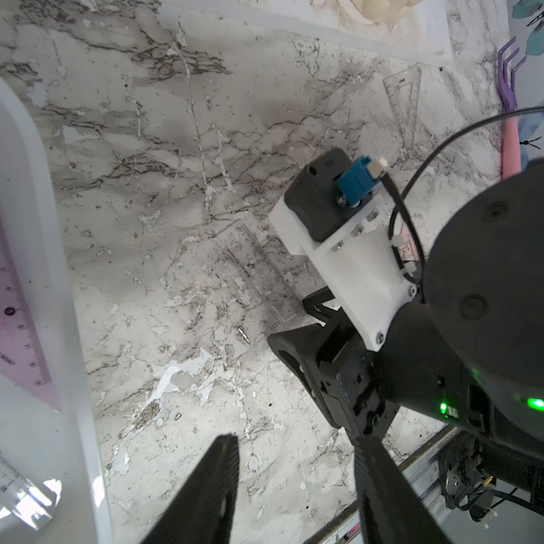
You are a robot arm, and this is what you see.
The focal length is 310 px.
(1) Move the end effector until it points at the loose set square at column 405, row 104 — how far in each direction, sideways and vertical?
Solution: The sideways and vertical offset from the gripper's axis to the loose set square at column 405, row 104 is 13.4 cm to the right and 9.7 cm up.
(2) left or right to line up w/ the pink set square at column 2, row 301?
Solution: In this image, the pink set square at column 2, row 301 sits on the gripper's left.
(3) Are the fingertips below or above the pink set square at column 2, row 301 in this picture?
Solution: The fingertips appear below the pink set square at column 2, row 301 in the picture.
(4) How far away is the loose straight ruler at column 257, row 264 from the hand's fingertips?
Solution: Measured from the fingertips, the loose straight ruler at column 257, row 264 is 17.0 cm away.
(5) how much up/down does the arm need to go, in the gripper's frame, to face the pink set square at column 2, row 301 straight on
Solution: In the wrist camera image, the vertical offset of the pink set square at column 2, row 301 from the gripper's pointing line is 0.4 cm up.
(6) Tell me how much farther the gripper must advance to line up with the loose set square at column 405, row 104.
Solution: Along where the gripper points, the separation between its tips and the loose set square at column 405, row 104 is 35.4 cm.
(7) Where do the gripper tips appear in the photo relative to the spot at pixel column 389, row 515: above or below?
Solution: In the photo, the gripper tips are above the spot at pixel column 389, row 515.
